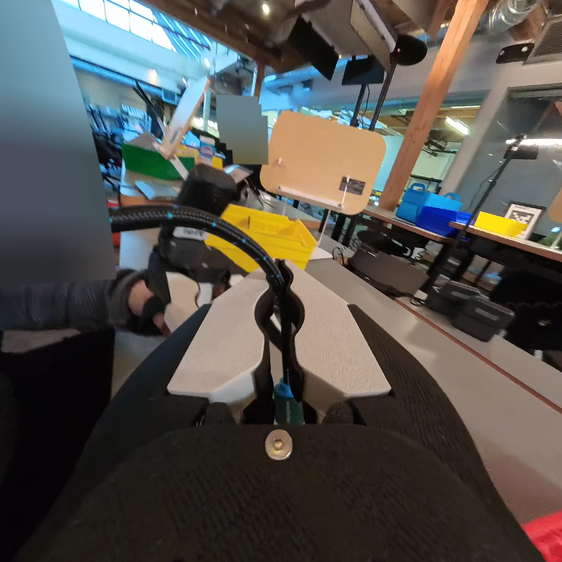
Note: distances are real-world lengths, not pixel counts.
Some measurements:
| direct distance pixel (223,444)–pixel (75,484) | 3 centimetres |
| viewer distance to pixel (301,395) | 8 centimetres |
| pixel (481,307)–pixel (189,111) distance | 86 centimetres |
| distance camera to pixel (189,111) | 64 centimetres |
